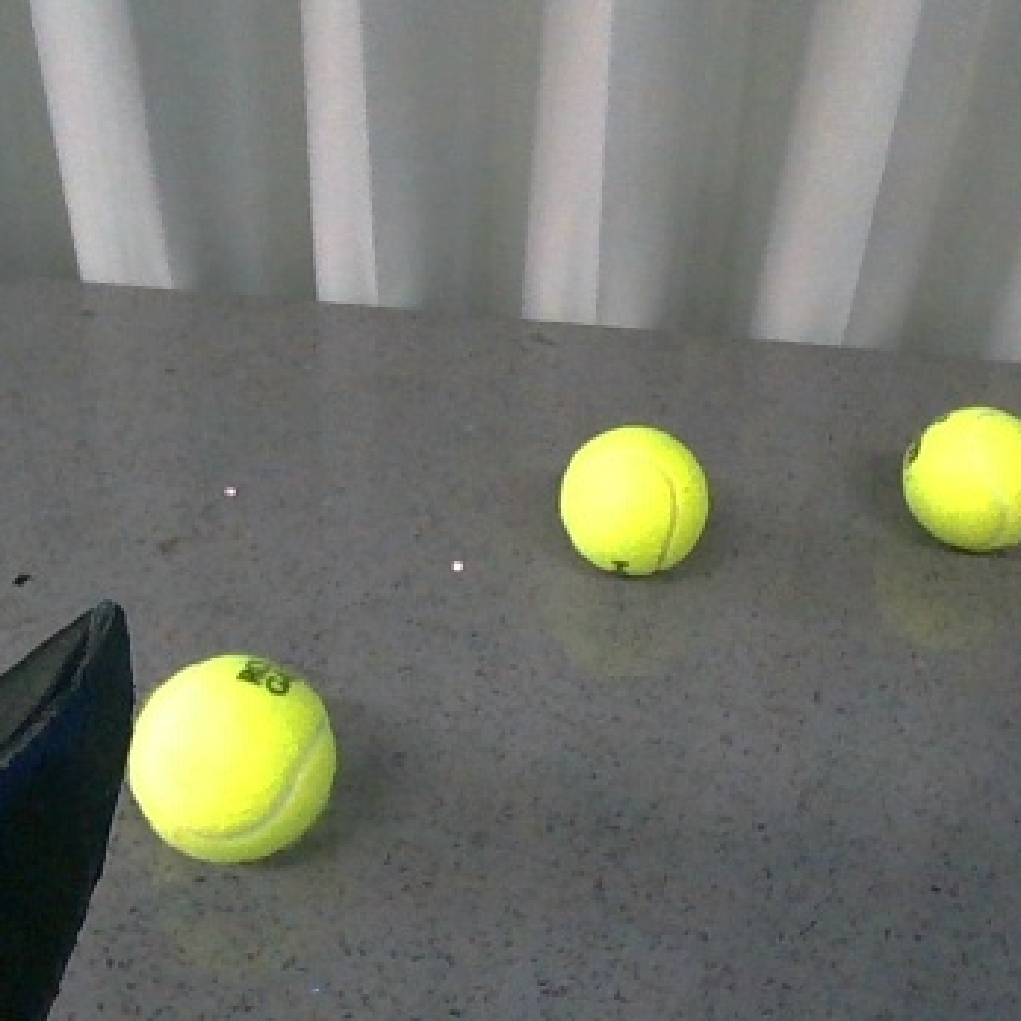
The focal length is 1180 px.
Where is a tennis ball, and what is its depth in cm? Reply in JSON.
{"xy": [234, 762], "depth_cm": 36.7}
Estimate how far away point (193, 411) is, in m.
0.639
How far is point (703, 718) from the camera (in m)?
0.465
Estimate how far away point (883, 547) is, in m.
0.567
